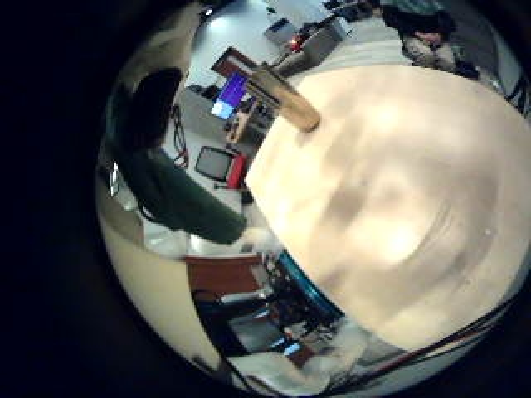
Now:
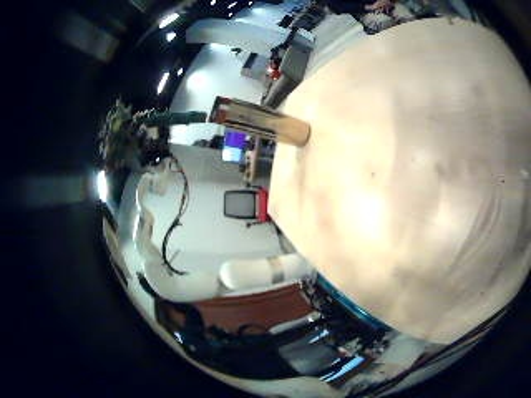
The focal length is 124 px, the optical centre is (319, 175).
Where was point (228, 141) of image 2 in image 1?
[224, 96]
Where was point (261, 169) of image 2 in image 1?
[245, 135]
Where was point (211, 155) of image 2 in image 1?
[201, 103]
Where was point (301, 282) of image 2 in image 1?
[264, 257]
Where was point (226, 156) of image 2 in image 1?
[216, 110]
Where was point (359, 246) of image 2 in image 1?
[332, 235]
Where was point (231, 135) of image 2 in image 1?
[229, 90]
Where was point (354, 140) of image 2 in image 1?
[356, 147]
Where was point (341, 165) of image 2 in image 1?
[337, 163]
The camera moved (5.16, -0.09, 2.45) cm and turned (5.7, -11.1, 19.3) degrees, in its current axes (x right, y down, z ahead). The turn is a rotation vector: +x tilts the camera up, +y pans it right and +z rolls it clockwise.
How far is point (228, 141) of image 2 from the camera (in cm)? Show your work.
Same point in image 1: (224, 96)
Lens distortion: too large to triangulate
Estimated depth ≈ 156.3 cm
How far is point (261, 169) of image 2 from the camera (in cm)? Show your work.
Same point in image 1: (245, 135)
Lens distortion: too large to triangulate
Estimated depth ≈ 235.9 cm
